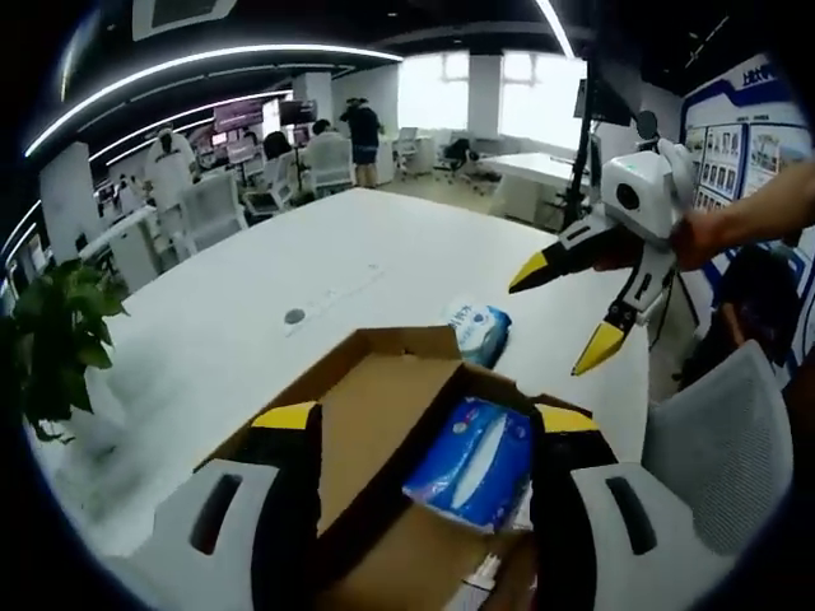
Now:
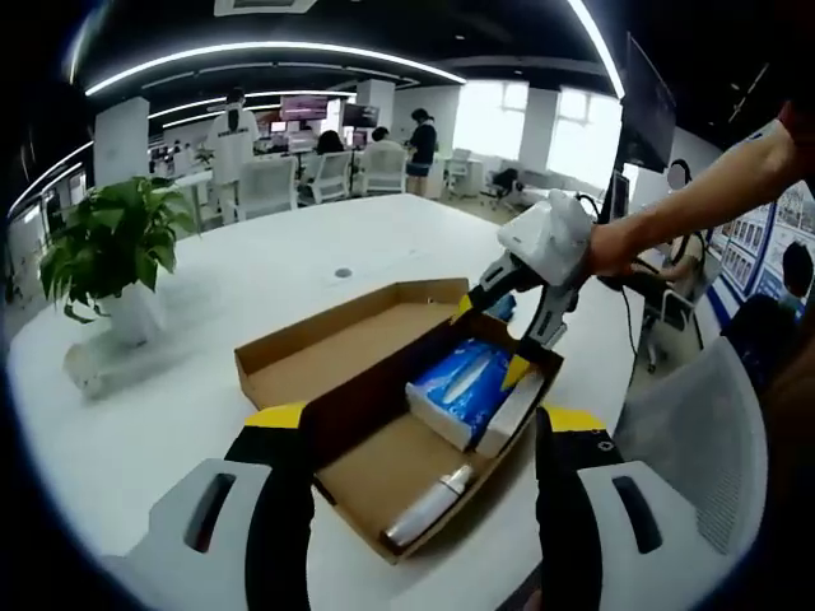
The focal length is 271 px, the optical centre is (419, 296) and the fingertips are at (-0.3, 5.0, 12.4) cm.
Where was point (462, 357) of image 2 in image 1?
[465, 436]
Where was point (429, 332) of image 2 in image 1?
[421, 418]
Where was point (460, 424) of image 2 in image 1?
[478, 526]
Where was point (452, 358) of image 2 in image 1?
[452, 439]
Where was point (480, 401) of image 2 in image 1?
[499, 493]
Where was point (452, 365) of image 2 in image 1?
[455, 453]
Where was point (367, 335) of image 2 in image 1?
[341, 410]
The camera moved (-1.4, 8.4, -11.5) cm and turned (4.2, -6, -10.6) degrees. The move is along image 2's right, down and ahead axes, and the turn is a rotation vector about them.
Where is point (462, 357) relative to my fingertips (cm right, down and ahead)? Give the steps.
Match in image 1: (465, 436)
Lens distortion: too large to triangulate
Estimated depth ≈ 33.5 cm
Right of the camera ≈ 5.5 cm
Down from the camera ≈ 7.7 cm
Offset = (right, down, depth) − fingertips = (5.5, 7.7, 33.5) − (-0.3, 5.0, 12.4) = (5.8, 2.7, 21.1) cm
Between the fingers? no
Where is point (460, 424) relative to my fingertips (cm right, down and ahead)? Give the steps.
Match in image 1: (478, 526)
Lens distortion: too large to triangulate
Estimated depth ≈ 26.1 cm
Right of the camera ≈ 4.3 cm
Down from the camera ≈ 13.5 cm
Offset = (right, down, depth) − fingertips = (4.3, 13.5, 26.1) − (-0.3, 5.0, 12.4) = (4.6, 8.5, 13.7) cm
Between the fingers? no
